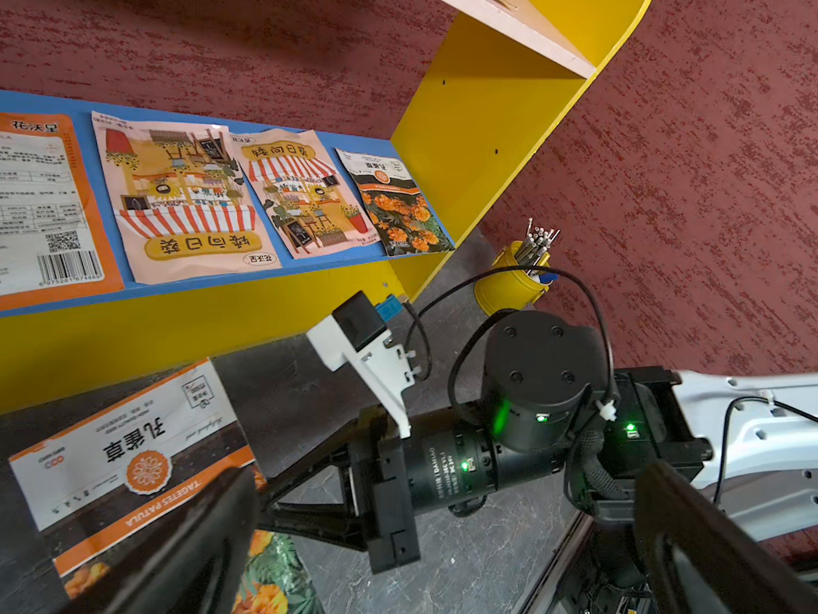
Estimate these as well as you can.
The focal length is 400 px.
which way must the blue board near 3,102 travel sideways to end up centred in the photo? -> right
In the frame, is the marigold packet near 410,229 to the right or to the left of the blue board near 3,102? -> right
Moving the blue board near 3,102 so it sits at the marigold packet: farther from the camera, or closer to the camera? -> farther
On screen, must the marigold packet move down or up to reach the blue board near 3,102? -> up
